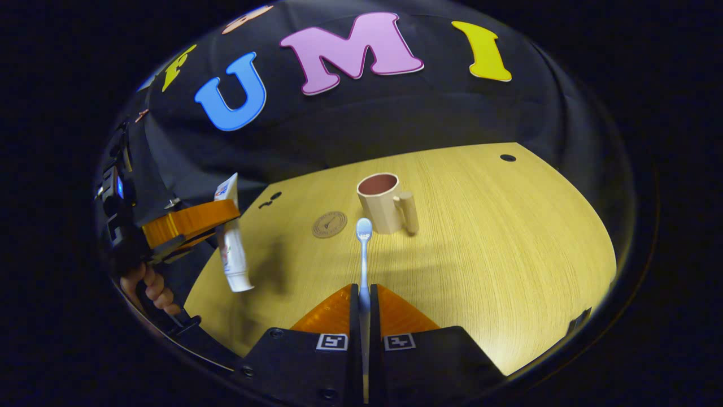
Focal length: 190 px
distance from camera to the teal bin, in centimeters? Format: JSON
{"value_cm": null}
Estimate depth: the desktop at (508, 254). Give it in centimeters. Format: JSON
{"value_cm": 20.8}
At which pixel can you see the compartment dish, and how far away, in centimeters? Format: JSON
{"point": null, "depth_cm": null}
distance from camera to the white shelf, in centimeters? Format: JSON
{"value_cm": null}
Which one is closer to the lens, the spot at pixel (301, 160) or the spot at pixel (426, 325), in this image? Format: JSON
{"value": "spot at pixel (426, 325)"}
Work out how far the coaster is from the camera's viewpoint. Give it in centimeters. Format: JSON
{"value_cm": 41.7}
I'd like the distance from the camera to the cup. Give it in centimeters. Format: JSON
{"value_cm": 29.2}
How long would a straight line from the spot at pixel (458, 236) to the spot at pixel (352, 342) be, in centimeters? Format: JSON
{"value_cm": 27.3}
